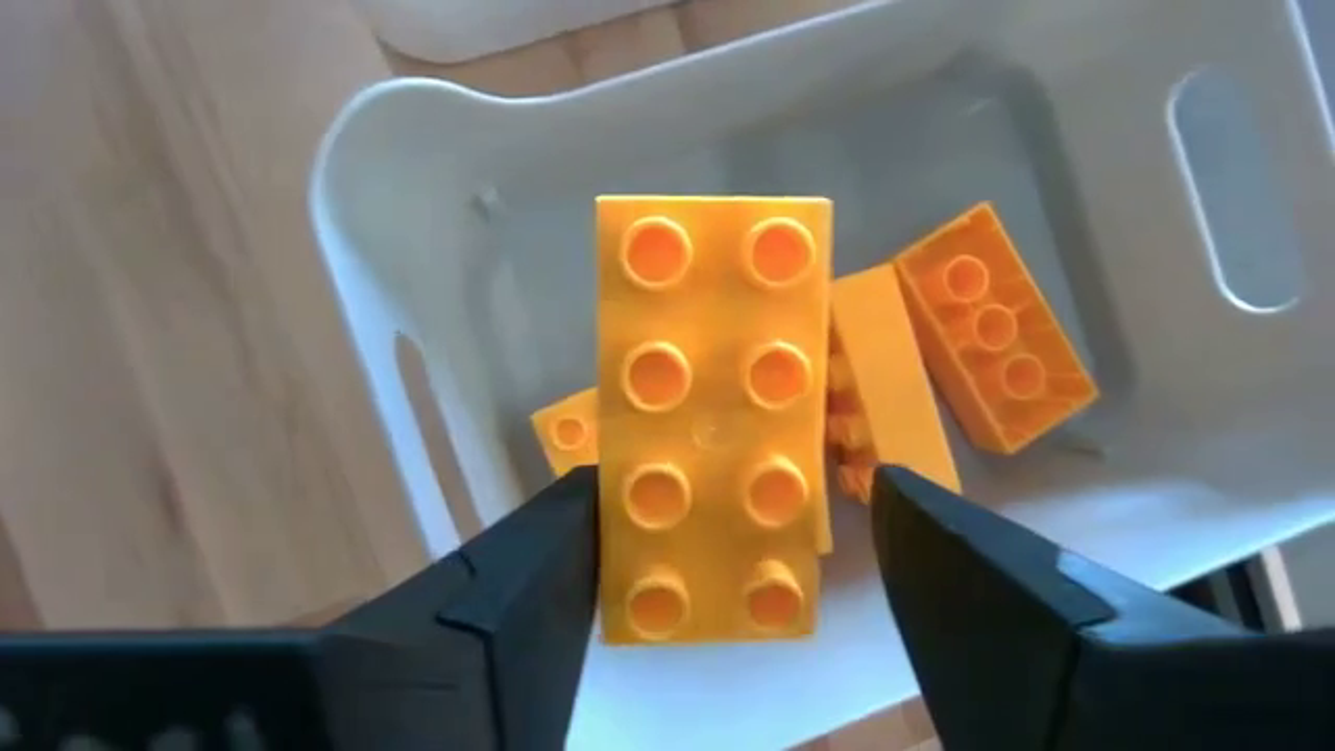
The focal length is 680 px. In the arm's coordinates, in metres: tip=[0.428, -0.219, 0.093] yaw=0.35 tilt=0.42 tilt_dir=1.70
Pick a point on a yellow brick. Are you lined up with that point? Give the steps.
Yellow brick: at (710, 407)
Where the gripper would land: (745, 492)
Gap right in the image ~ -0.008 m
Gap up in the image ~ 0.014 m
Image right, in the arm's axes = (cos(yaw), sin(yaw)) = (cos(0.35), sin(0.35)) = (0.939, 0.343)
Image up, in the arm's axes = (-sin(yaw), cos(yaw)) = (-0.343, 0.939)
Move = gap right * image right + gap up * image up = -0.008 * (0.939, 0.343) + 0.014 * (-0.343, 0.939) = (-0.012, 0.010) m
Goal = tip + move = (0.428, -0.219) + (-0.012, 0.010) = (0.416, -0.209) m
Distance to move = sqrt((-0.012)**2 + 0.010**2) = 0.016 m
Lined up (within 0.02 m)? 0.016 < 0.02, so yes
